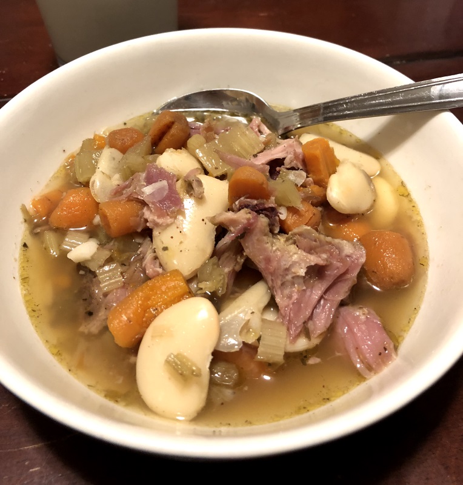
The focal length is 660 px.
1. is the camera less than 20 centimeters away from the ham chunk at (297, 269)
No.
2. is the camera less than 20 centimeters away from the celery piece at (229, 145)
No.
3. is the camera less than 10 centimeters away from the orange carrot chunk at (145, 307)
No.
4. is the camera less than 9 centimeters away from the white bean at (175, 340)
No.
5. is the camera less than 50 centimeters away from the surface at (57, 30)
Yes.
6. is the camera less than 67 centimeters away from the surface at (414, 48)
Yes.
